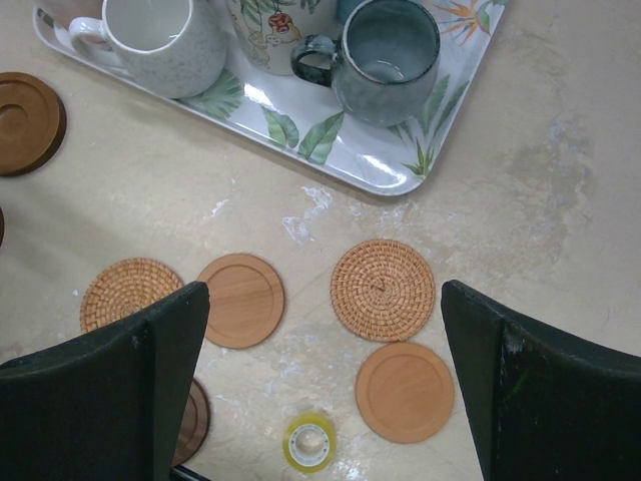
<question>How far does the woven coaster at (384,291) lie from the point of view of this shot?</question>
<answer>Its depth is about 37.7 cm.</answer>
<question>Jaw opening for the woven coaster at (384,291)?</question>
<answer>Maybe 10.0 cm.</answer>
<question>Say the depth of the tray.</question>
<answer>I'd say 40.0 cm.</answer>
